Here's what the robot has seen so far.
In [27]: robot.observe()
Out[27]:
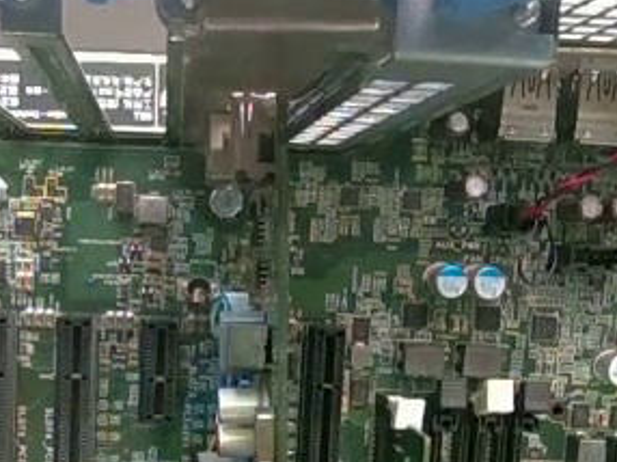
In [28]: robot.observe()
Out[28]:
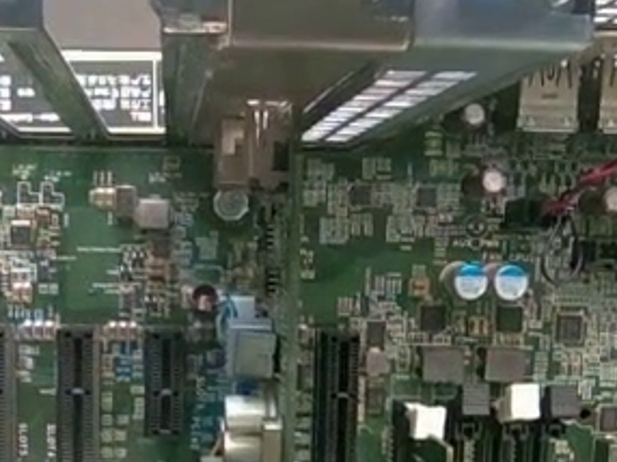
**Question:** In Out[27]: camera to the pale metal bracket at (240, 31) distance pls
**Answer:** approximately 11 centimetres

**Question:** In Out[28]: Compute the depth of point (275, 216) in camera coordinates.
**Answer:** approximately 20 centimetres

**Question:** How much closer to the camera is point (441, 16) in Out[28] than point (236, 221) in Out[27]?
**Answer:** 12 centimetres

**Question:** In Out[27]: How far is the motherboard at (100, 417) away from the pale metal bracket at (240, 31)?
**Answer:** approximately 13 centimetres

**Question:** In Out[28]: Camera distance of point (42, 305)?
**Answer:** approximately 20 centimetres

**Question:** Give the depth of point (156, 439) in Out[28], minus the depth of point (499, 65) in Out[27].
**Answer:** 9 centimetres

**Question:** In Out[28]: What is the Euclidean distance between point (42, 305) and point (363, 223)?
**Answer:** approximately 8 centimetres

